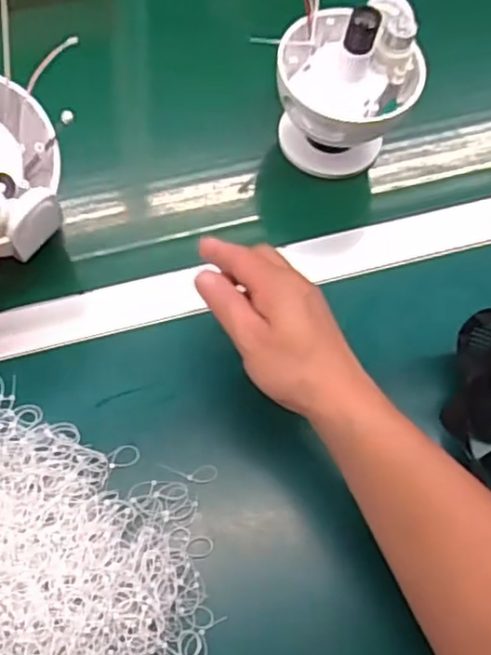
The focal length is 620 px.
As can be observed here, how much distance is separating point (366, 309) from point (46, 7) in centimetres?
53.3

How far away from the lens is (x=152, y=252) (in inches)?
22.49

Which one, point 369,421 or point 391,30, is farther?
point 391,30

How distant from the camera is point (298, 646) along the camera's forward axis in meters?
0.400

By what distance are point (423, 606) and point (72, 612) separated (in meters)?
0.224

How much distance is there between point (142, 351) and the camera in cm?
52.3

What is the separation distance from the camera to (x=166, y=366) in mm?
512

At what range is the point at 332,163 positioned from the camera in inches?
24.32

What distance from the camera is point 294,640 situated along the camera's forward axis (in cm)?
40.1

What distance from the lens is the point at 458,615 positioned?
35.0cm

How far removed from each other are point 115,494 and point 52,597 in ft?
0.280

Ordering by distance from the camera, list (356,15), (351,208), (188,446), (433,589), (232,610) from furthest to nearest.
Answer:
1. (351,208)
2. (356,15)
3. (188,446)
4. (232,610)
5. (433,589)

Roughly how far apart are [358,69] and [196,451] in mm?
327

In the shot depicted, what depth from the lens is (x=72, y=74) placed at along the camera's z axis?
0.900 metres

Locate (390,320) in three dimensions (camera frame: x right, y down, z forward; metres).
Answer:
(0.113, -0.001, 0.522)

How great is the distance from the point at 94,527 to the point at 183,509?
6.6cm

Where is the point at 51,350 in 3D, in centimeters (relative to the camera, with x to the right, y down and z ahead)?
(-16.0, 2.0, 50.7)

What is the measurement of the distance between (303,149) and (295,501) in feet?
1.075

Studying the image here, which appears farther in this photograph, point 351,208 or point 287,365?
point 351,208

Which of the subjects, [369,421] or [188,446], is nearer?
[369,421]

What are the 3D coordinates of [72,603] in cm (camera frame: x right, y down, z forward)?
(-11.3, 18.0, 37.3)

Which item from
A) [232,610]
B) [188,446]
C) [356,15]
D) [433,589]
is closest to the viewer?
[433,589]

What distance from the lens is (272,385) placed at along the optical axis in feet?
1.302
